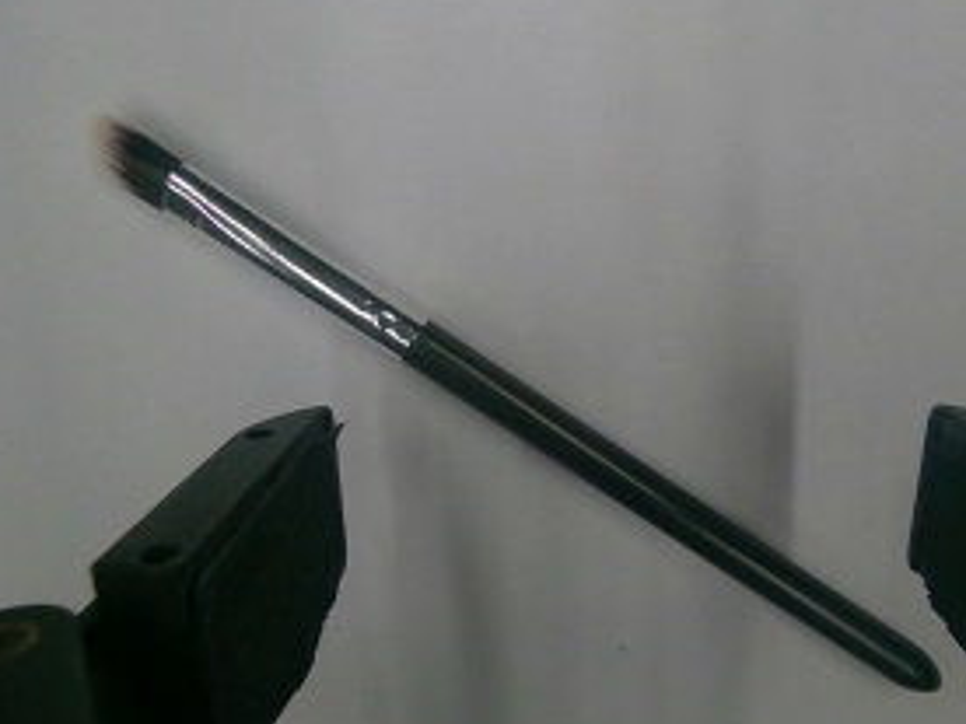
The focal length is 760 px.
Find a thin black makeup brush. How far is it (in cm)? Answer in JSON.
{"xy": [155, 176], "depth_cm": 11.1}
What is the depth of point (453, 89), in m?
0.111
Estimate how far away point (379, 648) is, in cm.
12.8
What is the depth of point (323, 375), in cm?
11.9
